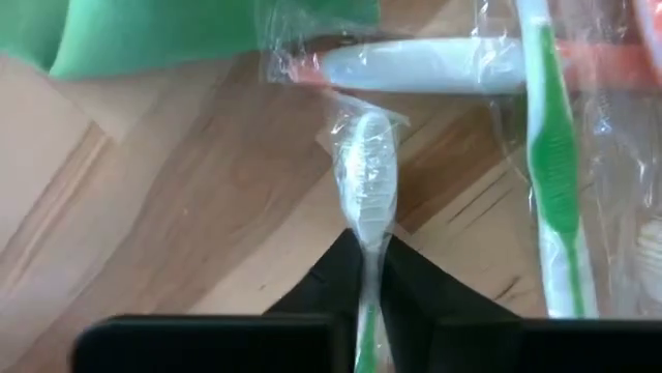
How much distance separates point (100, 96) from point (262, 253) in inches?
2.73

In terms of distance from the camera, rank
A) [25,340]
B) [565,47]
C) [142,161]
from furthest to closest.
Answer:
[25,340]
[142,161]
[565,47]

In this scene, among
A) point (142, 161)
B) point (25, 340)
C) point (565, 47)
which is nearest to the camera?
point (565, 47)

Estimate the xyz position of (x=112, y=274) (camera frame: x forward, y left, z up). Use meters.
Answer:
(0.120, 0.080, -0.031)

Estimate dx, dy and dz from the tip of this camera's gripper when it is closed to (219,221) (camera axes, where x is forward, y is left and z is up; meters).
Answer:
(0.001, 0.048, 0.009)

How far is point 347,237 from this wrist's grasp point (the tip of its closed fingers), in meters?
0.02

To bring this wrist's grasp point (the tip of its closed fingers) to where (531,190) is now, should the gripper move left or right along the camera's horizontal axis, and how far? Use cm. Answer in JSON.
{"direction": "right", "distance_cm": 4.9}

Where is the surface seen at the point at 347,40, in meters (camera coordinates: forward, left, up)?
(0.089, -0.004, 0.040)

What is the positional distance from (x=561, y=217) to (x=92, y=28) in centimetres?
13.3

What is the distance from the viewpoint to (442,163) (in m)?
0.10

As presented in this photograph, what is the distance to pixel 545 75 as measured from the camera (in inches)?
3.19

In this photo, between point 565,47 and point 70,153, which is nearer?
point 565,47

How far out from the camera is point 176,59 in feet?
0.29

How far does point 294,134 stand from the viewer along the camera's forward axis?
100 millimetres

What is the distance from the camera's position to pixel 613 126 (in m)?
0.09

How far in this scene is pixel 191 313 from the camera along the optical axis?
4.86 inches

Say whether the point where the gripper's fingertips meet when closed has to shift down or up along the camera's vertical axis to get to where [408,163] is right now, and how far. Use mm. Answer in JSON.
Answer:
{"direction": "up", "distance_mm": 27}

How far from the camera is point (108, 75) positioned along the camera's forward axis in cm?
9.5

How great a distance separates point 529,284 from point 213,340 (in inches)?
4.27

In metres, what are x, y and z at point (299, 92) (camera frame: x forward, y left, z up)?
(0.096, 0.010, 0.028)

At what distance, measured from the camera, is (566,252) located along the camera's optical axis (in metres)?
0.10

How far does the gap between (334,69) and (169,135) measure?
0.06 metres

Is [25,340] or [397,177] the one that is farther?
[25,340]

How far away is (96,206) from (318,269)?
0.283 ft

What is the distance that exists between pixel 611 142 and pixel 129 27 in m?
0.13

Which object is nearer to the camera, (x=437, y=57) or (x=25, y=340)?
(x=437, y=57)

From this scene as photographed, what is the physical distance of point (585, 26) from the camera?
0.270 feet
